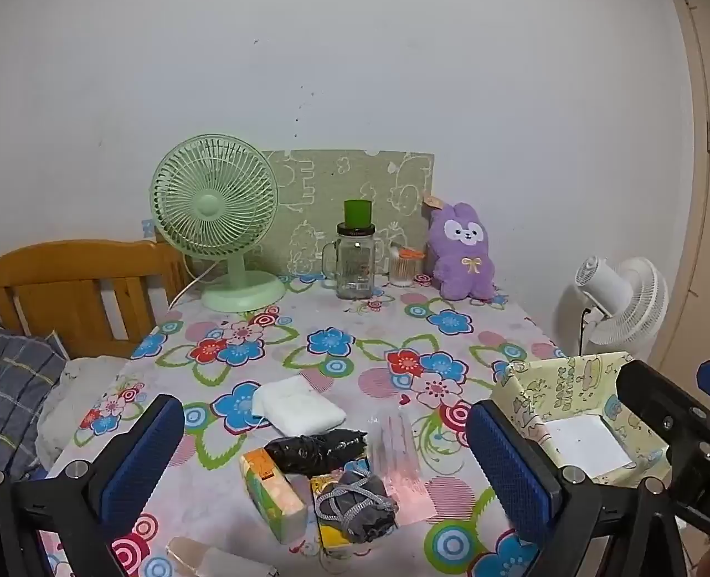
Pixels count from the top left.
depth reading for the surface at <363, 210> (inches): 25
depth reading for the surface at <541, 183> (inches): 30
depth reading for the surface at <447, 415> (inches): 15
